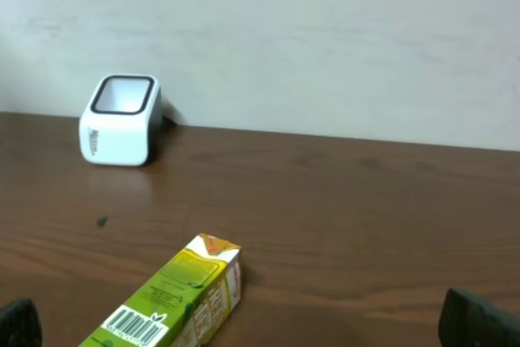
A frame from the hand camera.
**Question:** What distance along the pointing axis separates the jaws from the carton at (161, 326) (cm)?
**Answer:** 10.1

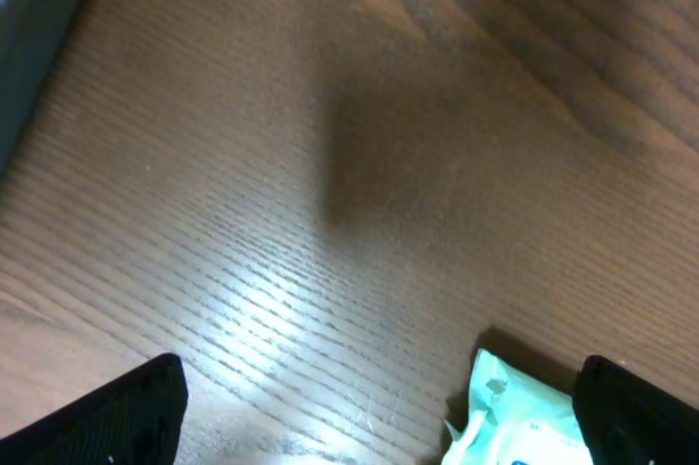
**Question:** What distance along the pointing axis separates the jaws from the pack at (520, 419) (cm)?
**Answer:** 5.6

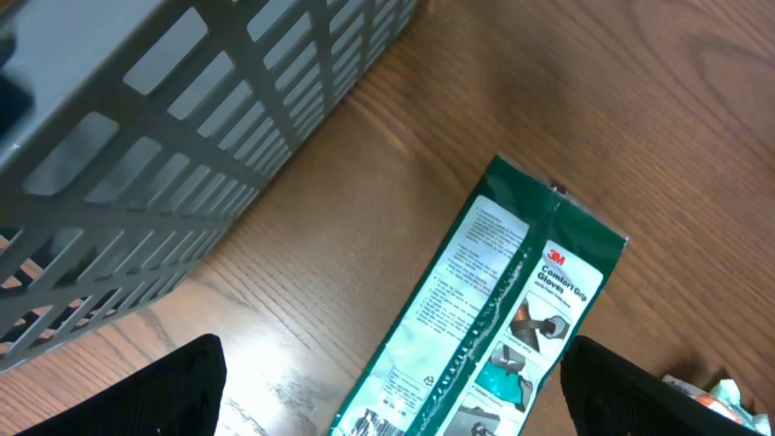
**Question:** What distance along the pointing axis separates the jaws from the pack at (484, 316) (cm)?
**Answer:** 18.6

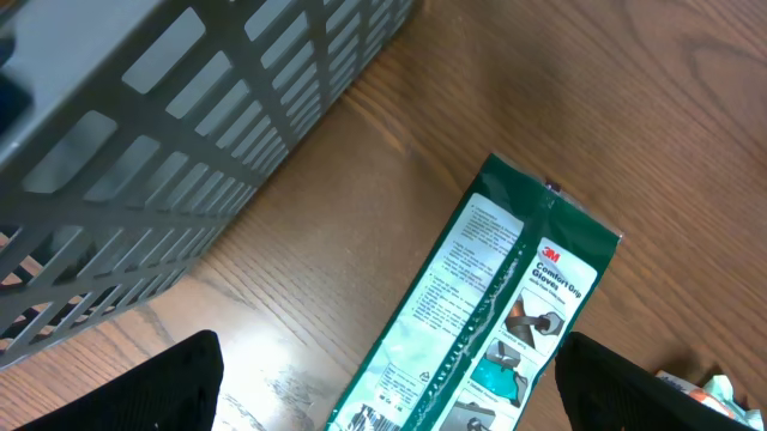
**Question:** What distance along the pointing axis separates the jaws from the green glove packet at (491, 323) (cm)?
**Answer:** 18.0

